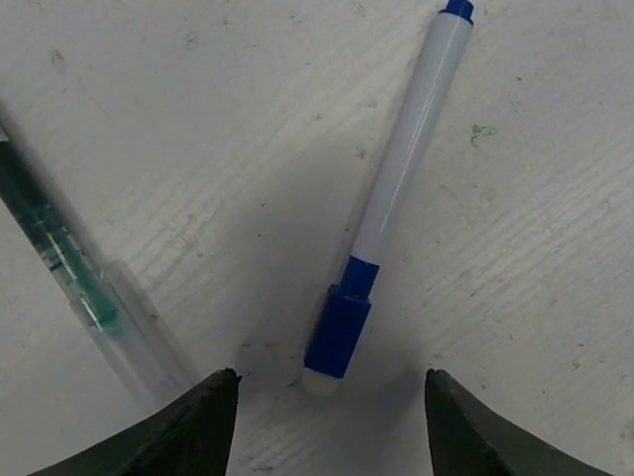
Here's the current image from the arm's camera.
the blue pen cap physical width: 12 millimetres.
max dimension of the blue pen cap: 33 millimetres.
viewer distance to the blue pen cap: 143 millimetres.
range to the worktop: 152 millimetres.
